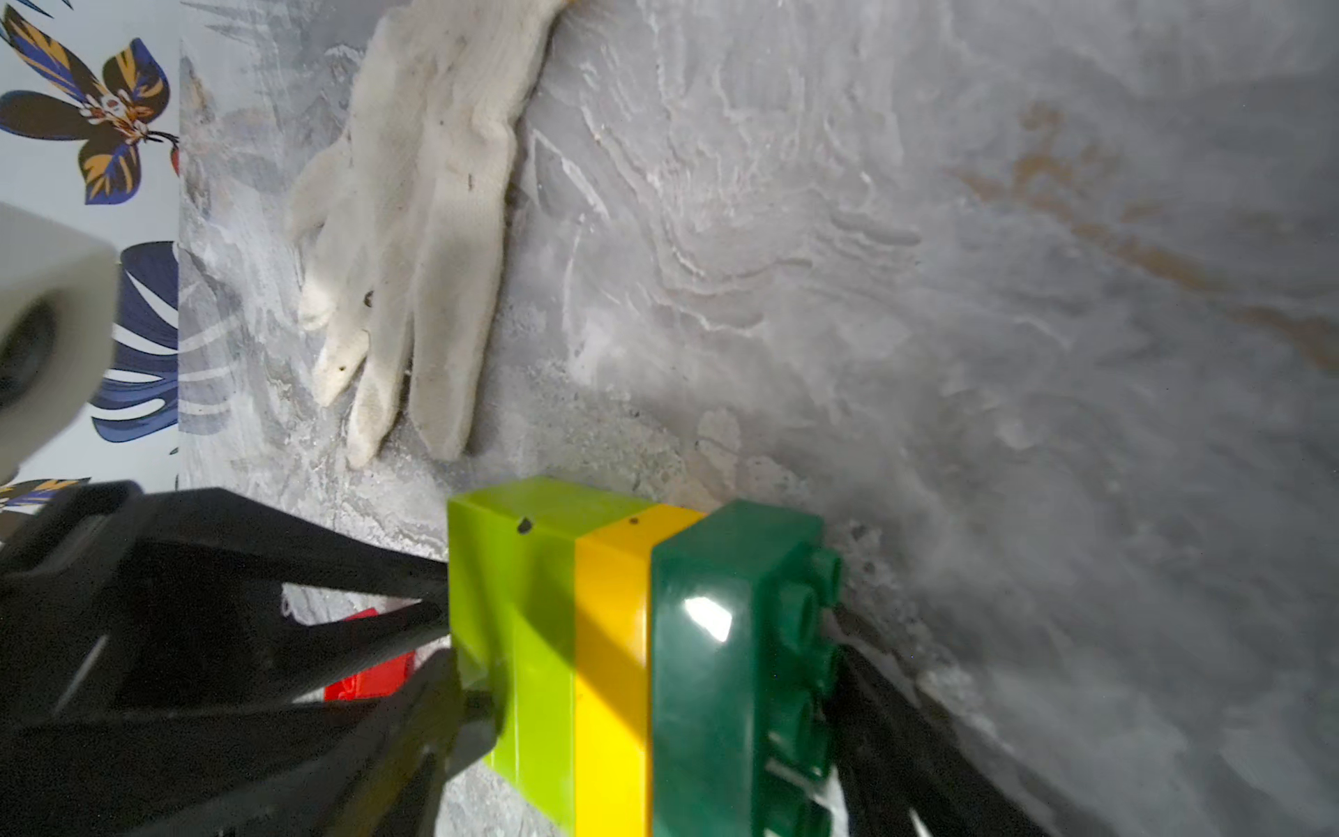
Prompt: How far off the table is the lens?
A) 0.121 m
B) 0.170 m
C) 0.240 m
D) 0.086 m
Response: D) 0.086 m

